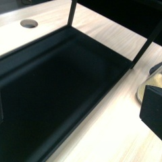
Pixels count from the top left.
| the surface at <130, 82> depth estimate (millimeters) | 339 |
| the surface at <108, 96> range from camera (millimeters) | 295 |
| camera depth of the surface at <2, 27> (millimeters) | 335 |
